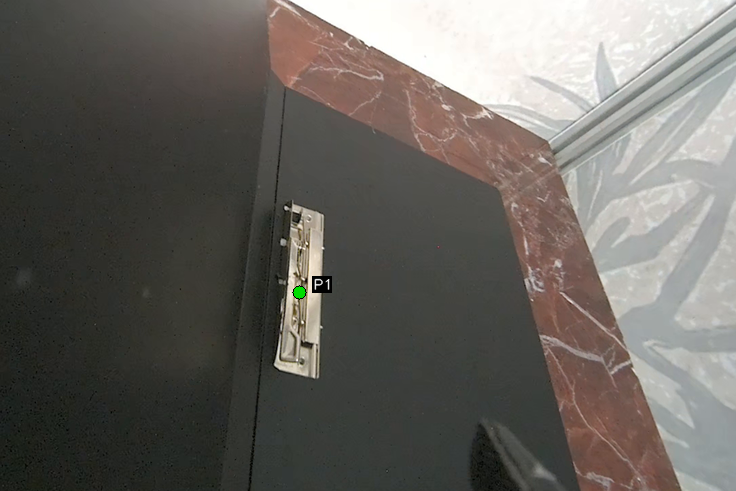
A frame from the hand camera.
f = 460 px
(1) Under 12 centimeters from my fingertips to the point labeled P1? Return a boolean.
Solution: false
